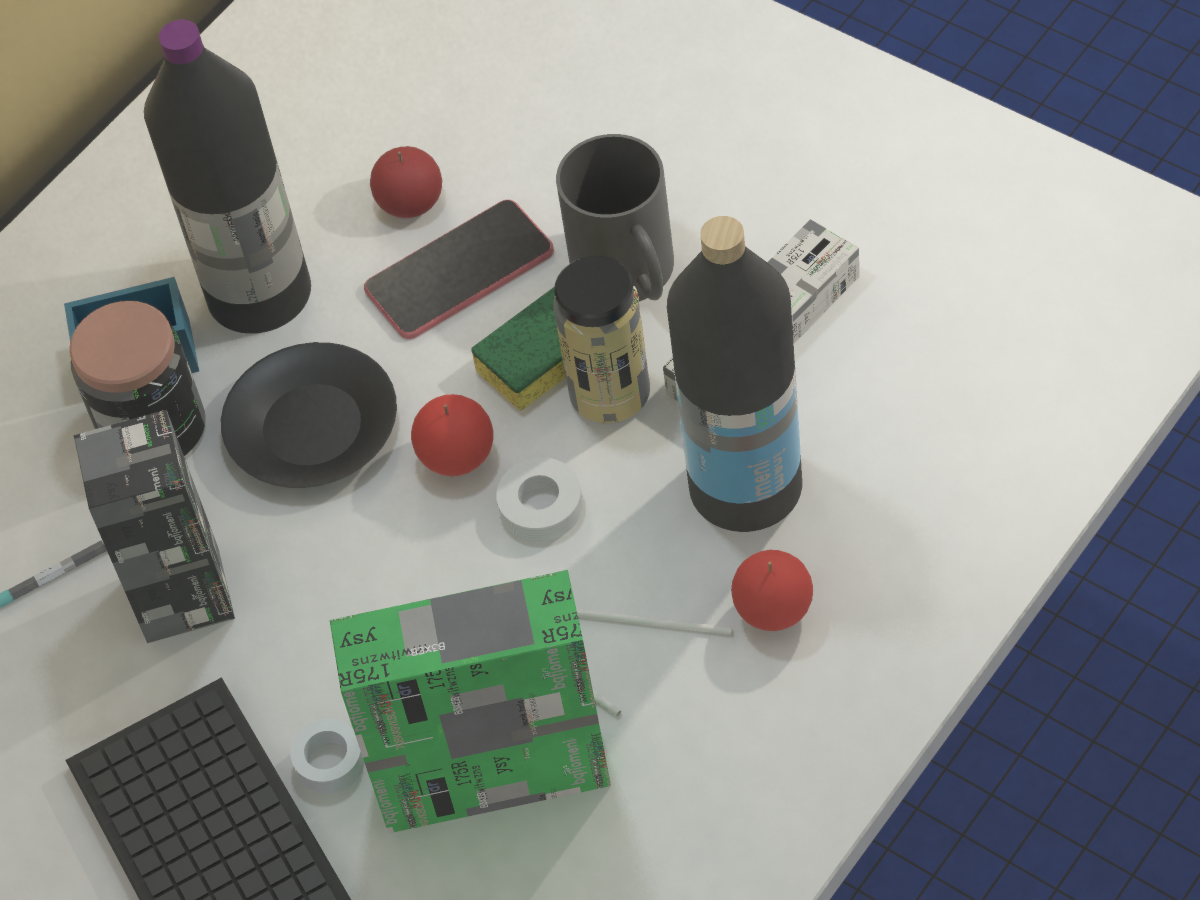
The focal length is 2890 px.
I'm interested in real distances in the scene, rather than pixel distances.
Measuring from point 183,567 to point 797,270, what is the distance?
544 mm

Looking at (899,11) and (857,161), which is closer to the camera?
(857,161)

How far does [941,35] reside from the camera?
3384mm

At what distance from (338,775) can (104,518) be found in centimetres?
25.2

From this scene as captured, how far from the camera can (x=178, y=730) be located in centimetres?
214.5

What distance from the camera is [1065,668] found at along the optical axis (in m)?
2.89

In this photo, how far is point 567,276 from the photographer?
219.0cm

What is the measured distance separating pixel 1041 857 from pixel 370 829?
0.91m

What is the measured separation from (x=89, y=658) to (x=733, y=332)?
571mm

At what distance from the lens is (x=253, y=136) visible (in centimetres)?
220.0

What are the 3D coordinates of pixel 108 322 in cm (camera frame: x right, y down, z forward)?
(-38.0, -9.9, 223.5)

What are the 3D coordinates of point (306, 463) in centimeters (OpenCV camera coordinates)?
(-23.2, 1.1, 228.4)

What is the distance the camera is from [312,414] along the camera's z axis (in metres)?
2.31

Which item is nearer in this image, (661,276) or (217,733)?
(217,733)

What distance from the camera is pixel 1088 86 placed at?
3319 mm

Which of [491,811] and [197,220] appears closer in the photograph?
[491,811]

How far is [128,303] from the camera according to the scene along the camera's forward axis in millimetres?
2244

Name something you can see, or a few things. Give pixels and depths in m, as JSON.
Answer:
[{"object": "plate", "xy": [308, 415], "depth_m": 2.310}, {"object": "box", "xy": [154, 525], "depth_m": 2.089}]
